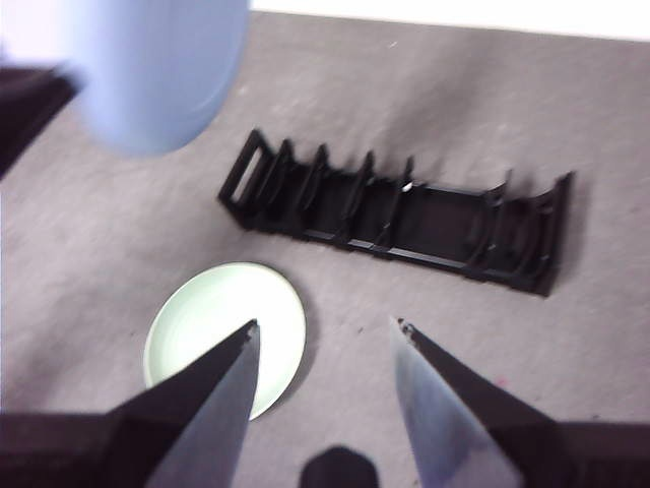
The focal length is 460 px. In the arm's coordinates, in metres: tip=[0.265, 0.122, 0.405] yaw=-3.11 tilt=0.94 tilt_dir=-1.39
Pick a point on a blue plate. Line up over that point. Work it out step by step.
Blue plate: pixel (157, 71)
Spot straight below the gripper: (406, 471)
Error right in the picture ≈ -0.092 m
Error up in the picture ≈ 0.148 m
Picture right, in the arm's axes = (cos(yaw), sin(yaw)) = (cos(-3.11), sin(-3.11)) = (-1.000, -0.032)
Picture up, in the arm's axes = (-sin(yaw), cos(yaw)) = (0.032, -1.000)
Move = error right × picture right + error up × picture up = -0.092 × (-1.000, -0.032) + 0.148 × (0.032, -1.000) = (0.097, -0.145) m
Target = tip + move = (0.265, 0.122) + (0.097, -0.145) = (0.362, -0.023) m
Distance to move = √(0.097² + (-0.145)²) = 0.174 m
Lined up before moving (within 0.02 m)? 0.174 ≥ 0.02, so no
